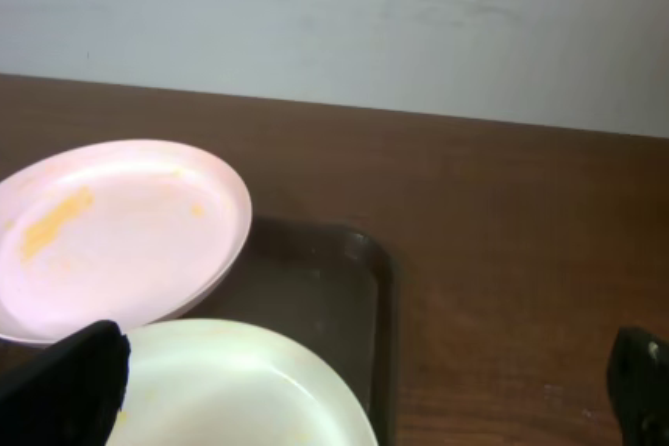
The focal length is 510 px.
In the direction the gripper is pointing, how far off is the dark brown tray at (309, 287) (cm)? Roughly 20.8 cm ahead of the tips.
What's the sideways correction so the jaws line up with the dark brown tray (cm)? Just about 3.9 cm to the left.
